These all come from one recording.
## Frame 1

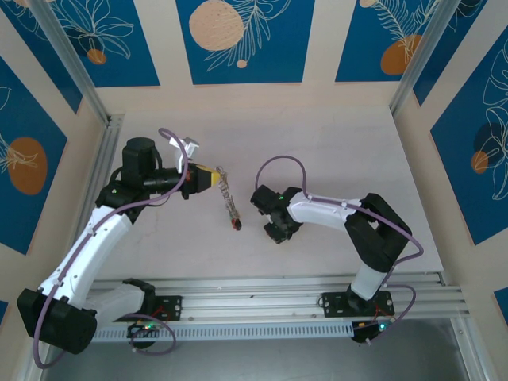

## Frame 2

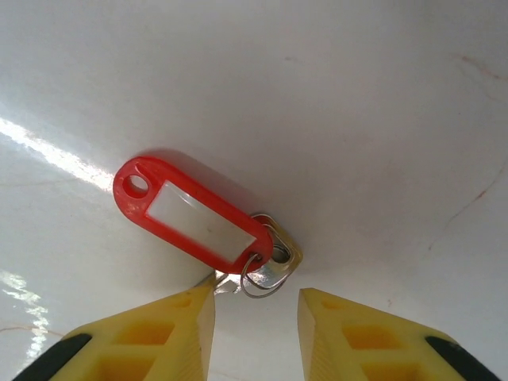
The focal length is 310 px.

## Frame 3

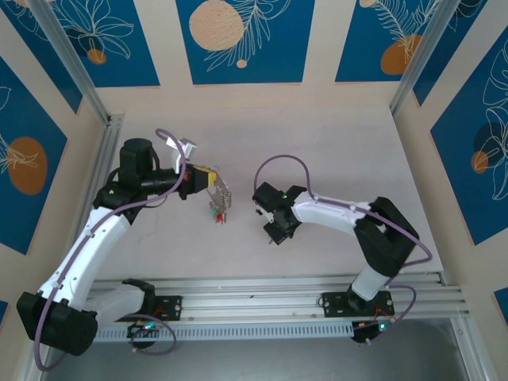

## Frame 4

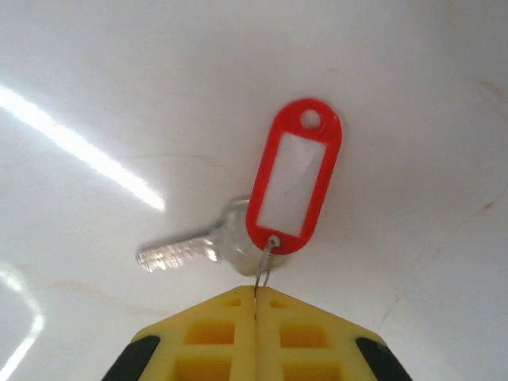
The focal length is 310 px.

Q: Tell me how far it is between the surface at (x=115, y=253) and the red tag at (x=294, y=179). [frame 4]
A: 6.9cm.
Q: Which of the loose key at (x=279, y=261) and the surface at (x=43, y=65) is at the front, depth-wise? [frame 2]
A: The surface at (x=43, y=65).
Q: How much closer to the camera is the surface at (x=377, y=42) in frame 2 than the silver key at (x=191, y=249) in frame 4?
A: 3.2cm.
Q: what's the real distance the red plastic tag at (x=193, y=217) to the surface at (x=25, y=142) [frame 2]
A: 4.7cm.
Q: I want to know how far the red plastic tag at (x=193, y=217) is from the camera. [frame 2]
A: 8.9cm.
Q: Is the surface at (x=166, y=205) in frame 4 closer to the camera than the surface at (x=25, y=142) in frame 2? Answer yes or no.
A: No.
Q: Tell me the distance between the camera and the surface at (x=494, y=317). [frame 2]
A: 12.4cm.
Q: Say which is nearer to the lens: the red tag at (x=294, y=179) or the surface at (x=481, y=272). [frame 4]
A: The red tag at (x=294, y=179).
